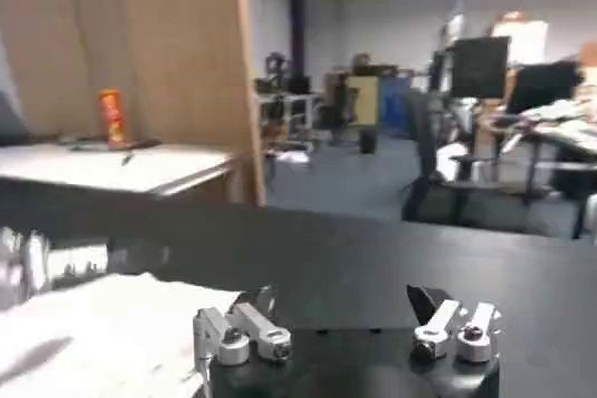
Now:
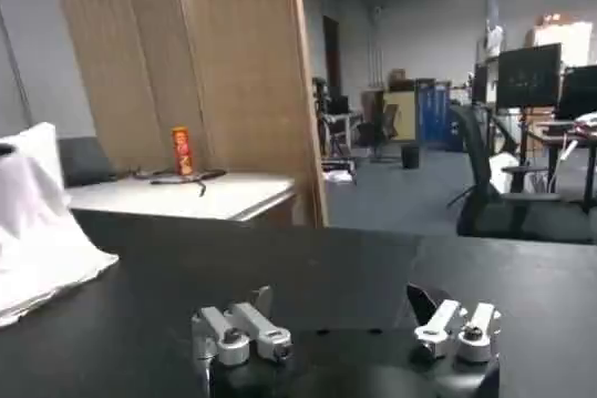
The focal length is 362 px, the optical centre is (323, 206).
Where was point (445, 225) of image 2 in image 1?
[392, 210]
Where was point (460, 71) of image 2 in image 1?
[422, 60]
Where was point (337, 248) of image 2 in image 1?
[250, 227]
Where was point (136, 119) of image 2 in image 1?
[64, 79]
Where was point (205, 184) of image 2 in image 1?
[134, 153]
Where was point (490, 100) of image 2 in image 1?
[443, 89]
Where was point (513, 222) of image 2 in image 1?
[454, 209]
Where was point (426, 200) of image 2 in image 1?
[380, 185]
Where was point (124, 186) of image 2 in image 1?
[41, 151]
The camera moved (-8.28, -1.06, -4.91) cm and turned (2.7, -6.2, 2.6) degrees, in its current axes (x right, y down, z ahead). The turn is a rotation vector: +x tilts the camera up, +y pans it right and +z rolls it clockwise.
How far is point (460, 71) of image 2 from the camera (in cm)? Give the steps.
Match in image 1: (422, 60)
Lens distortion: small
Corrected for the turn = (422, 60) rotated by (-2.7, 6.2, -2.6) degrees = (457, 69)
Shift in x = 457 − 460 = -3 px, too small to triangulate
Depth by eye ≈ 676.6 cm
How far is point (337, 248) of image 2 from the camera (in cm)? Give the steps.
Match in image 1: (250, 227)
Lens distortion: small
Corrected for the turn = (250, 227) rotated by (-2.7, 6.2, -2.6) degrees = (291, 246)
Shift in x = 291 − 337 = -46 px
Pixels from centre = 291 − 323 = -32 px
Depth = (focal length × move right − pixels from centre × move ahead) / shift = (362 × (-8.28) − (-32) × (-4.91)) / (-46) = (-2997.36 − 157.12) / (-46) = -3154.48 / (-46) = 68.6 cm
